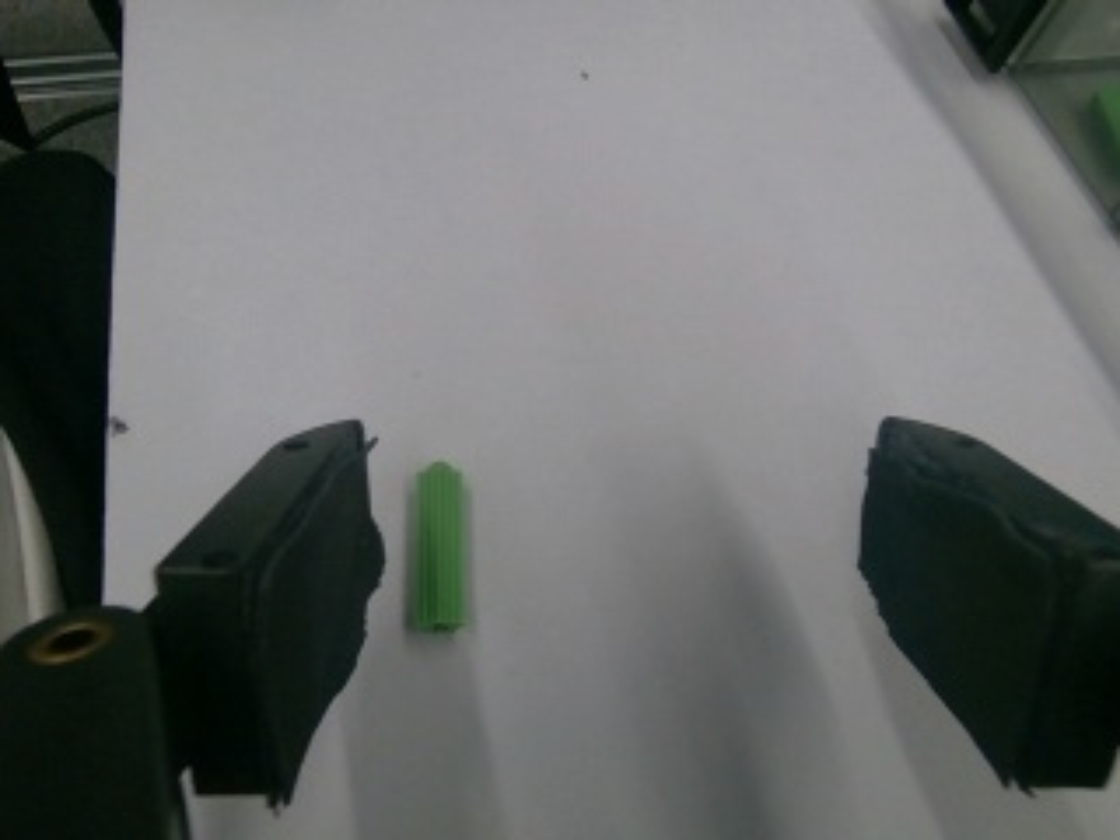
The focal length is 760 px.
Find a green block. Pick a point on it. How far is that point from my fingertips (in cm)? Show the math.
Where the fingertips would meet: pixel (615, 464), depth ≈ 11.2 cm
Green block: pixel (439, 481), depth ≈ 12.0 cm
Forward = object depth - fingertip depth = 12.0 - 11.2 = 0.8 cm
Right of the fingertips ≈ -2.7 cm
Down from the fingertips ≈ 0.3 cm
Distance = √(forward² + right² + down²) = √(0.8² + (-2.7)² + 0.3²) = 2.8 cm
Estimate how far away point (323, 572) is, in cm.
7.6
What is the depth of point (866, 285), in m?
0.15
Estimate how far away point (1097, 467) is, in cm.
13.3
